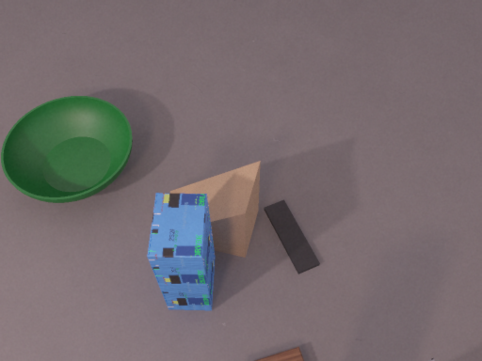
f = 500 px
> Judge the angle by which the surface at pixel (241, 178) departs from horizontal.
43°.
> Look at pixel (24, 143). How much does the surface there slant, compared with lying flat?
52°.
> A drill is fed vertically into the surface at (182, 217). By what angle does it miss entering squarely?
0°.
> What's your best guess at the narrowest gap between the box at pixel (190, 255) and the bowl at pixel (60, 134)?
0.09 metres.
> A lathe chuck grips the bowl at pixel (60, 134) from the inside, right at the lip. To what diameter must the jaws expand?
0.12 metres.
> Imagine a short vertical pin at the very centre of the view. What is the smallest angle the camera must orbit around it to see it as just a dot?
33°.
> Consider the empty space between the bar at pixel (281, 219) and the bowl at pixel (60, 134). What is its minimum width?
0.14 metres.
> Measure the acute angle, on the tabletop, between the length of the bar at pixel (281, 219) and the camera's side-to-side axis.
66°.
